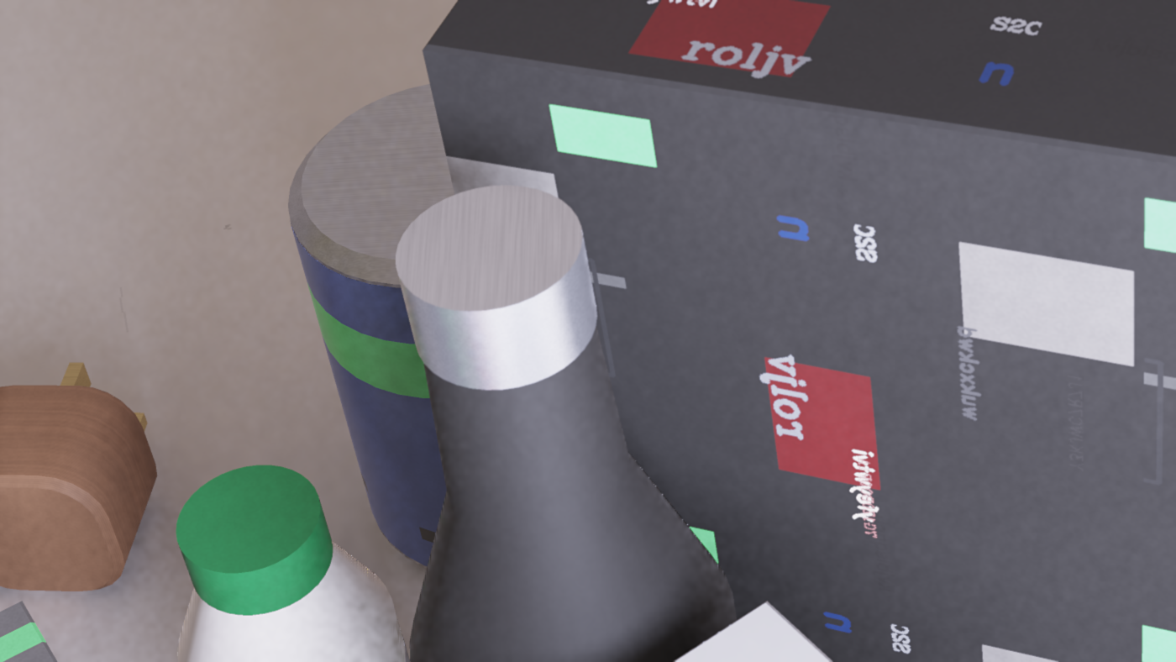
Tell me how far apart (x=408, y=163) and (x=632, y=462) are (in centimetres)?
19.3

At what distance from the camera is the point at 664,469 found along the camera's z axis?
19.45 inches

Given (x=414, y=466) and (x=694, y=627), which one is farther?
(x=414, y=466)

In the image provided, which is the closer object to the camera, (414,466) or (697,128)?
(697,128)

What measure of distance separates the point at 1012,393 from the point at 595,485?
0.234 ft

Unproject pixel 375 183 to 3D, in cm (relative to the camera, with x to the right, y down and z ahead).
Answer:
(-5.0, -3.5, 63.0)

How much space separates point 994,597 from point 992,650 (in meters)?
0.01

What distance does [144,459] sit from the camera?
2.297 feet

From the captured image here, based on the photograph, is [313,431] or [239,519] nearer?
[239,519]

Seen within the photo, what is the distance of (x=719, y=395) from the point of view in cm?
47.3

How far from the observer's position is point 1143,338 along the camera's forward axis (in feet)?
1.39

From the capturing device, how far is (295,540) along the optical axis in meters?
0.54

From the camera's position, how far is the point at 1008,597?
480 millimetres

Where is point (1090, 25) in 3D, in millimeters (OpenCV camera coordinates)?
(80, -49, 422)

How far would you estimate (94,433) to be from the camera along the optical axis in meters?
0.68

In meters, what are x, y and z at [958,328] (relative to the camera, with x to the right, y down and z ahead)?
(0.061, 0.000, 0.438)

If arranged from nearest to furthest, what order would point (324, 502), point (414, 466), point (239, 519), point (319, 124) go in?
point (239, 519), point (414, 466), point (324, 502), point (319, 124)

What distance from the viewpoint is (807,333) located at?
453 millimetres

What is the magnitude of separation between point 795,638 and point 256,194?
0.40 metres

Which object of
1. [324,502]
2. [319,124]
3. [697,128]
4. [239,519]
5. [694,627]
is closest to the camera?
[697,128]

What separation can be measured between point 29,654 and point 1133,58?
0.30m

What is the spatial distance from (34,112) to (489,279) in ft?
1.56

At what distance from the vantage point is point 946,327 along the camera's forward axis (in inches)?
17.29
